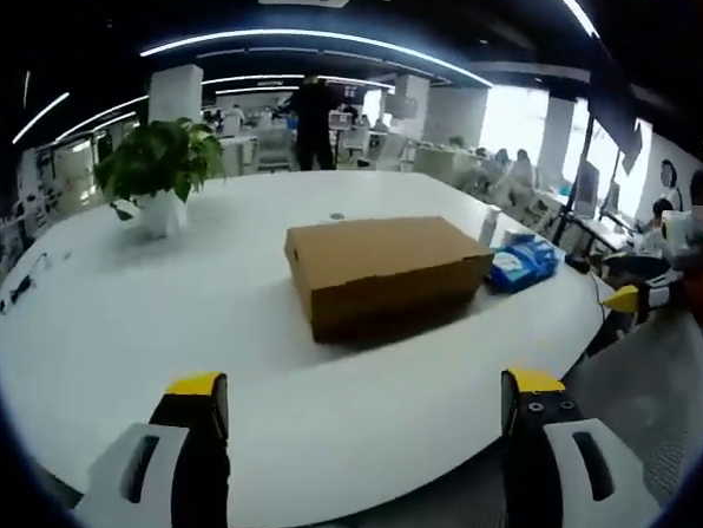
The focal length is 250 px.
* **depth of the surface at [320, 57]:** 408.6 cm
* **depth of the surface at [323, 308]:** 28.0 cm
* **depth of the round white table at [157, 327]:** 28.8 cm
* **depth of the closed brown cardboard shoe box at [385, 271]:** 29.7 cm
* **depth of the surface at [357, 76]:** 513.2 cm
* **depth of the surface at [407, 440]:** 20.4 cm
